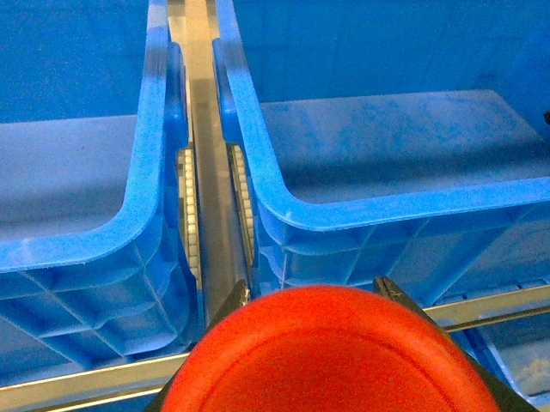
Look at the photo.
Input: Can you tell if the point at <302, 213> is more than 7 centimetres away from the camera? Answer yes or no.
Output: Yes
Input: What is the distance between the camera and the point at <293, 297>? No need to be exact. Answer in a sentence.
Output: The point at <293, 297> lies at roughly 8 centimetres from the camera.
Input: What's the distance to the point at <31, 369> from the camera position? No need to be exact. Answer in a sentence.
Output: The point at <31, 369> lies at roughly 23 centimetres from the camera.
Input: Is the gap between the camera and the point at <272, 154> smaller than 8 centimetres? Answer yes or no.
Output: No
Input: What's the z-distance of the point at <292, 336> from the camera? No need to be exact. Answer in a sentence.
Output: In this image, the depth of the point at <292, 336> is roughly 7 centimetres.
